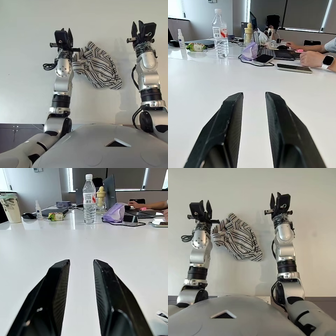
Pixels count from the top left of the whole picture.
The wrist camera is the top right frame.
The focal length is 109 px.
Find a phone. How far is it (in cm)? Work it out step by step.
Position in the image: (294, 68)
Endpoints: (277, 66), (311, 70)
Apparent size = sqrt((311 - 277)^2 + (70 - 66)^2) = 34 px
Actual size: about 16.5 cm
Depth = focal length * actual size / apparent size = 109 * 16.5 / 34 = 52.9 cm
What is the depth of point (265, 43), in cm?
102.8
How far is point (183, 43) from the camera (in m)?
0.740
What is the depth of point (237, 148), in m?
0.068
